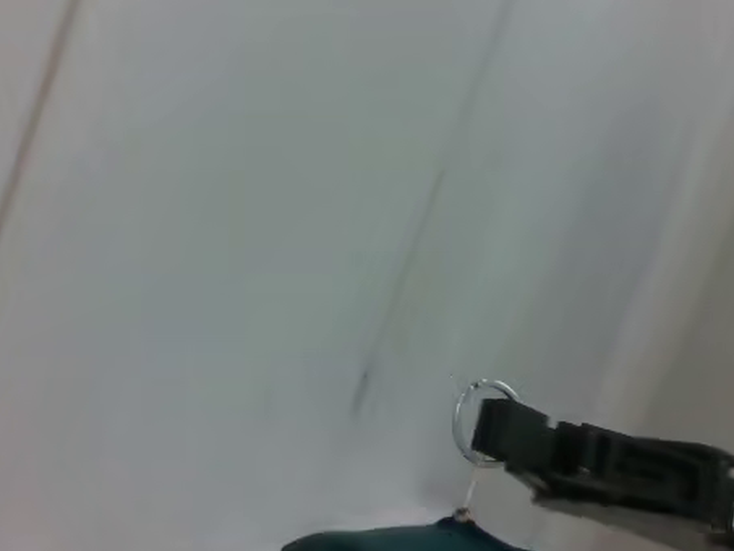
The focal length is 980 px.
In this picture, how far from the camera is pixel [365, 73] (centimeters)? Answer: 56.8cm
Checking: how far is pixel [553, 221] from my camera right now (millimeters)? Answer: 882mm
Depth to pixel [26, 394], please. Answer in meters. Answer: 0.452m
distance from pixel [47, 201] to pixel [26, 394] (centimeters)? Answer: 9.4cm
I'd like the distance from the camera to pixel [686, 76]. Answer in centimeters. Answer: 101.9cm
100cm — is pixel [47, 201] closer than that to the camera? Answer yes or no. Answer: Yes
